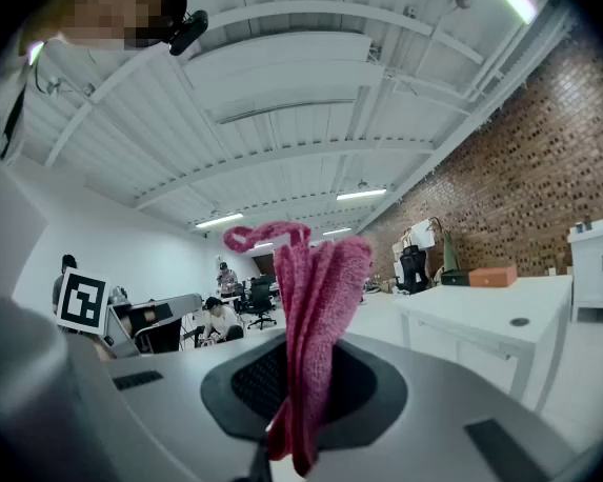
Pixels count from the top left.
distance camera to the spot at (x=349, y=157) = 2.66 metres.
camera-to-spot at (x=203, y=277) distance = 4.19 metres.
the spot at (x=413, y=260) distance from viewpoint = 2.39 metres.
